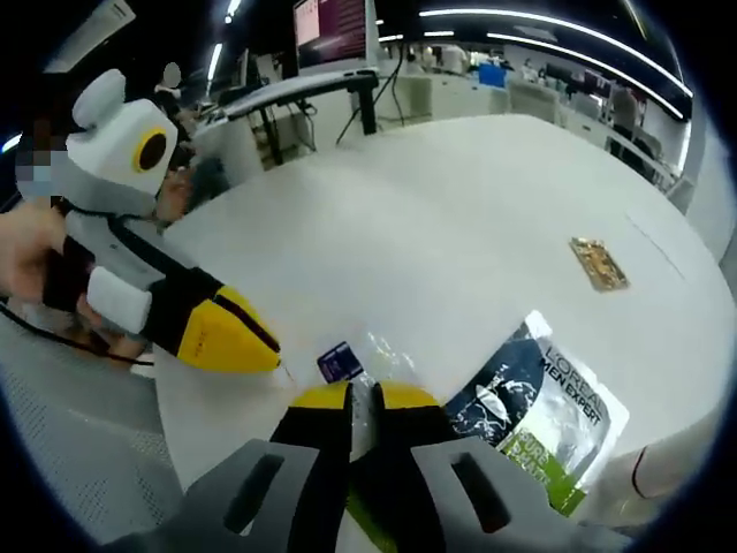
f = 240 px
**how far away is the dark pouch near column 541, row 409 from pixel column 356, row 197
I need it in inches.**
9.8

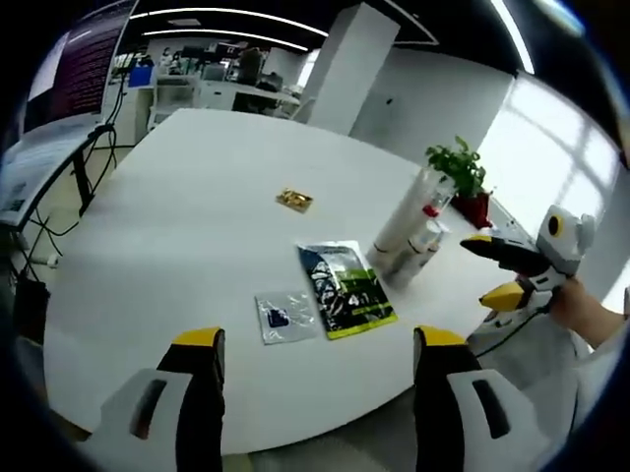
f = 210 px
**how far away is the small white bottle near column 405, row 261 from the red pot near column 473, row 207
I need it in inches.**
37.0

